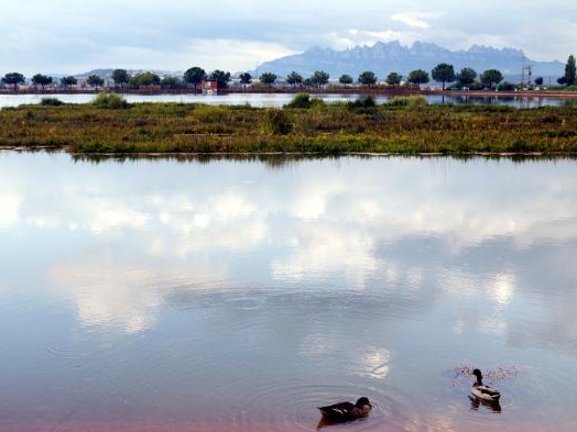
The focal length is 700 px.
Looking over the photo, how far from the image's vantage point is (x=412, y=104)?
6168cm

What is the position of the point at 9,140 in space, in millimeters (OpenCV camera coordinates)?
(-13834, -3767, 34958)

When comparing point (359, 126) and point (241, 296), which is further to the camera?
point (359, 126)

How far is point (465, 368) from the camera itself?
8692 millimetres

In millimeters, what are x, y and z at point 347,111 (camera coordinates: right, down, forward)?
(4349, -7720, 51730)

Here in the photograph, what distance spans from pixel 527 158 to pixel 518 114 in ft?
64.6

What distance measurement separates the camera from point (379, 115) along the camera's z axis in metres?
47.1

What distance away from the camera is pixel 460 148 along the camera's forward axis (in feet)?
101

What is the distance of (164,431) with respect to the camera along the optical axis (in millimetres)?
7404

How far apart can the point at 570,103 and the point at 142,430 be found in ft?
252

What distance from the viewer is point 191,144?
104ft

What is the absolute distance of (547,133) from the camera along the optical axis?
34747 millimetres

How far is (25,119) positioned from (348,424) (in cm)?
4376

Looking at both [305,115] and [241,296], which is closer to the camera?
[241,296]

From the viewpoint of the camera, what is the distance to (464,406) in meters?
7.85

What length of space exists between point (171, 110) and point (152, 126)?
15.4m

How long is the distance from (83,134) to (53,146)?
246 cm

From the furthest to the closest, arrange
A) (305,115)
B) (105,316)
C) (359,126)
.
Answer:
(305,115) > (359,126) > (105,316)

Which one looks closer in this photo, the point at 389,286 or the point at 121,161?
the point at 389,286

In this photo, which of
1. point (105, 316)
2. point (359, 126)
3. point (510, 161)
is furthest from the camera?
point (359, 126)

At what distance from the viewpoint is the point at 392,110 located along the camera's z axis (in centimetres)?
5431

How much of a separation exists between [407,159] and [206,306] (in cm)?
1927

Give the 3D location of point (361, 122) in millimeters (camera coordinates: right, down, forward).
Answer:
(4348, -5557, 41605)
